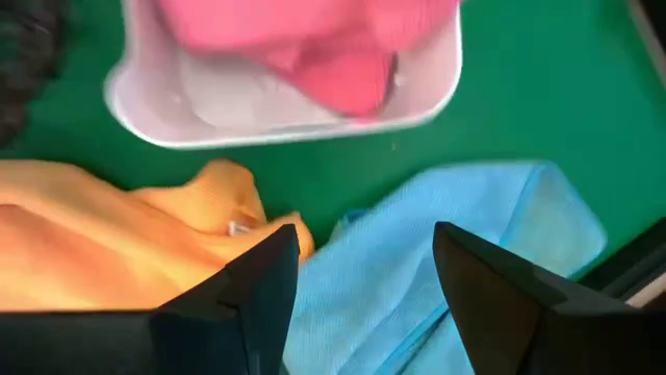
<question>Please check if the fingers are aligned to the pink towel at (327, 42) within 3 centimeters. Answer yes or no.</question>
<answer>No.</answer>
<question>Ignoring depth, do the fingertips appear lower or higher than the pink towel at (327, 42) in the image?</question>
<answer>Lower.</answer>
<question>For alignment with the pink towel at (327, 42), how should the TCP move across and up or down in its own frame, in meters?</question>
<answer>Left 0.013 meters and up 0.065 meters.</answer>
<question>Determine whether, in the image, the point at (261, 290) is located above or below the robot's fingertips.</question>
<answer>Below.</answer>
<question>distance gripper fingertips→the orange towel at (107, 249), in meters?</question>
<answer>0.156 meters.</answer>
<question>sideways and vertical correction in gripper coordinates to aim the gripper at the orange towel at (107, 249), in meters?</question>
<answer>Left 0.135 meters and down 0.041 meters.</answer>
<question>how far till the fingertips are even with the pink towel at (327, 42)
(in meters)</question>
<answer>Approximately 0.094 meters.</answer>
